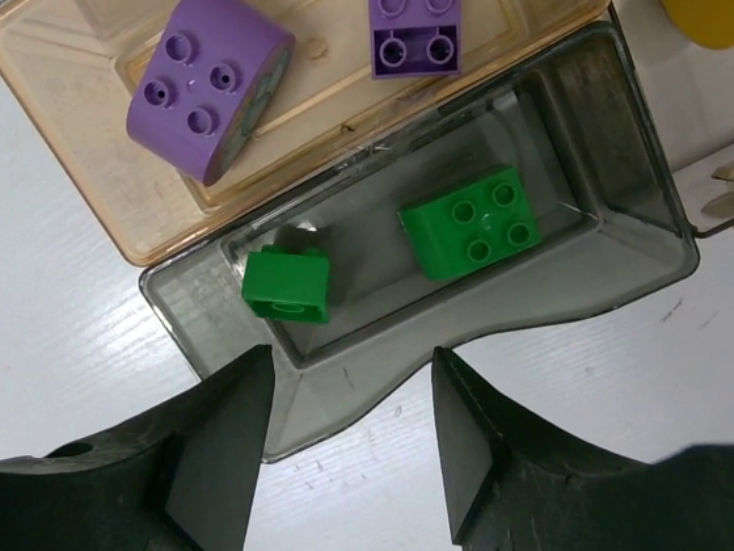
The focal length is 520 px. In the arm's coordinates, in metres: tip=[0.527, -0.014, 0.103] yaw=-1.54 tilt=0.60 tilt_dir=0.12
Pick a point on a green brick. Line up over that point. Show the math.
Green brick: pixel (482, 223)
Going straight down, the gripper lands at: (370, 286)
Gap right in the picture ≈ 0.044 m
Gap up in the picture ≈ 0.032 m
Picture right, in the arm's axes = (cos(yaw), sin(yaw)) = (cos(-1.54), sin(-1.54)) = (0.031, -1.000)
Picture up, in the arm's axes = (-sin(yaw), cos(yaw)) = (1.000, 0.031)
Move = gap right · picture right + gap up · picture up = 0.044 · (0.031, -1.000) + 0.032 · (1.000, 0.031) = (0.033, -0.043) m
Goal = tip + move = (0.527, -0.014) + (0.033, -0.043) = (0.560, -0.057) m
Length of the move = √(0.033² + (-0.043)²) = 0.054 m
Lined up before the move (within 0.02 m)? 0.054 ≥ 0.02, so no
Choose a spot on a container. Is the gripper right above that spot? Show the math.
Container: pixel (68, 43)
Going straight down, the gripper lands at: (370, 286)
Gap right in the picture ≈ -0.099 m
Gap up in the picture ≈ 0.094 m
Picture right, in the arm's axes = (cos(yaw), sin(yaw)) = (cos(-1.54), sin(-1.54)) = (0.031, -1.000)
Picture up, in the arm's axes = (-sin(yaw), cos(yaw)) = (1.000, 0.031)
Move = gap right · picture right + gap up · picture up = -0.099 · (0.031, -1.000) + 0.094 · (1.000, 0.031) = (0.091, 0.102) m
Goal = tip + move = (0.527, -0.014) + (0.091, 0.102) = (0.618, 0.088) m
Length of the move = √(0.091² + 0.102²) = 0.137 m
Lined up (within 0.02 m)? 0.137 ≥ 0.02, so no
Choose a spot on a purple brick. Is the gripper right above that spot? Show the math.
Purple brick: pixel (220, 59)
Going straight down, the gripper lands at: (370, 286)
Gap right in the picture ≈ -0.045 m
Gap up in the picture ≈ 0.086 m
Picture right, in the arm's axes = (cos(yaw), sin(yaw)) = (cos(-1.54), sin(-1.54)) = (0.031, -1.000)
Picture up, in the arm's axes = (-sin(yaw), cos(yaw)) = (1.000, 0.031)
Move = gap right · picture right + gap up · picture up = -0.045 · (0.031, -1.000) + 0.086 · (1.000, 0.031) = (0.085, 0.048) m
Goal = tip + move = (0.527, -0.014) + (0.085, 0.048) = (0.612, 0.034) m
Length of the move = √(0.085² + 0.048²) = 0.098 m
Lined up (within 0.02 m)? 0.098 ≥ 0.02, so no
